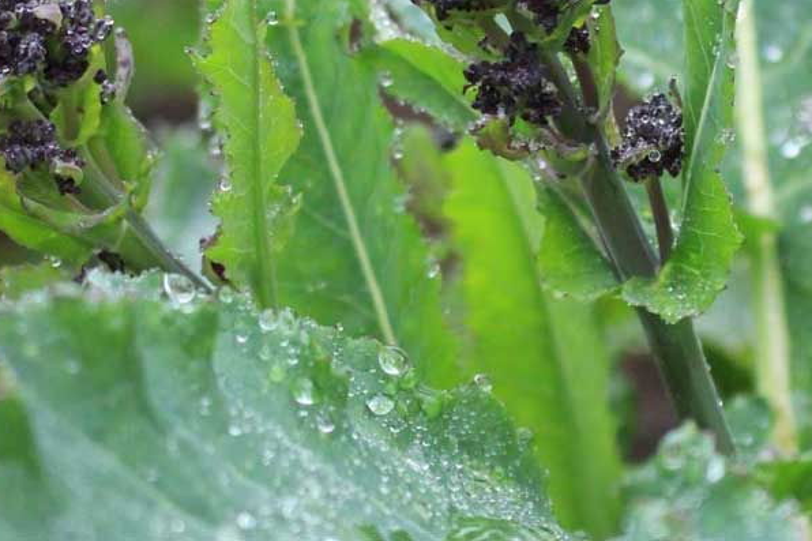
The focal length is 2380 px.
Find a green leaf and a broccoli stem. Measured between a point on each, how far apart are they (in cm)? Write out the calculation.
Green leaf: at (199, 436), depth ≈ 30.9 cm
Broccoli stem: at (641, 262), depth ≈ 36.4 cm
Difference across the image ≈ 6.5 cm
Depth difference = 36.4 − 30.9 = 5.5 cm
Straight-line distance = √(difference across the image² + depth difference²) = √(6.5² + 5.5²) = 8.5 cm
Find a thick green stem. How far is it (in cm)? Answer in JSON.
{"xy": [764, 237], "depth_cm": 49.1}
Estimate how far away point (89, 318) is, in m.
0.300
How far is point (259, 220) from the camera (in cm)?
36.7
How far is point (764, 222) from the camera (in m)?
0.485
